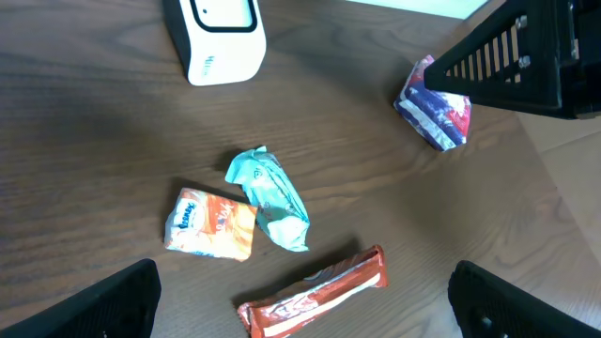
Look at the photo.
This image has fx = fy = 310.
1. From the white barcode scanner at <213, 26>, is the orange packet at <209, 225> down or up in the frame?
down
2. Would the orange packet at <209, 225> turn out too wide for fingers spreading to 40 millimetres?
yes
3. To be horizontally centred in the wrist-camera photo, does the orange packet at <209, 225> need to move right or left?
right
